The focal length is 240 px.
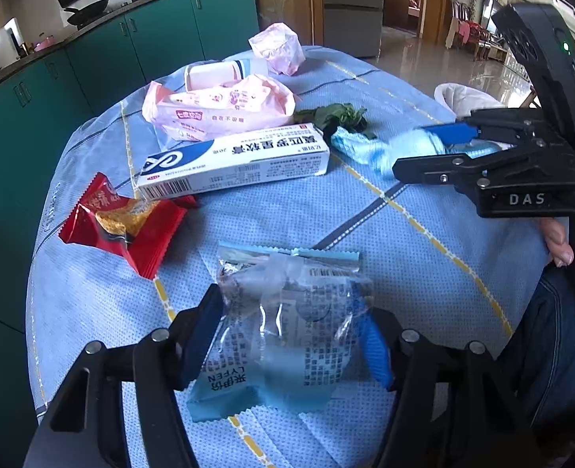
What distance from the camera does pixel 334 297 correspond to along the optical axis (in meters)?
0.10

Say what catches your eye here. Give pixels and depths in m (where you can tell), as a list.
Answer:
- red snack packet (120, 225): 0.121 m
- clear plastic wrapper (290, 328)
- pink plastic pack (219, 106): 0.167 m
- round table (432, 257): 0.135 m

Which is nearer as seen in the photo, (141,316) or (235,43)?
(141,316)

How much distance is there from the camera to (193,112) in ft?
0.54

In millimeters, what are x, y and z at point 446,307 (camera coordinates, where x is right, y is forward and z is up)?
(93, 117, -44)

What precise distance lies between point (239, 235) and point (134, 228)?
0.07 metres

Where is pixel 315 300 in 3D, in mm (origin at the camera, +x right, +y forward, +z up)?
(11, 93, -26)

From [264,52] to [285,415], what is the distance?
0.38 m

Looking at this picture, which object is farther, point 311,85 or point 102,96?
point 102,96

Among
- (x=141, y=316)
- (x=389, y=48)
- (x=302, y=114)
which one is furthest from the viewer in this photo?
(x=389, y=48)

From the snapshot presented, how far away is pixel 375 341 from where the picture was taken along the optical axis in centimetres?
8.0

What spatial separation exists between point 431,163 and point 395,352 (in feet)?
0.37

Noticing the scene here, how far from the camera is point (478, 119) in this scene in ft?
0.42

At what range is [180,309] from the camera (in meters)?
0.13

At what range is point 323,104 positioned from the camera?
9.45 inches

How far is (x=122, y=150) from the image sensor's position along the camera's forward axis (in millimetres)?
230

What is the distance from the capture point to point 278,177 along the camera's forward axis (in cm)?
17.2

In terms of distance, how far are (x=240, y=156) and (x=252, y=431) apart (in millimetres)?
164
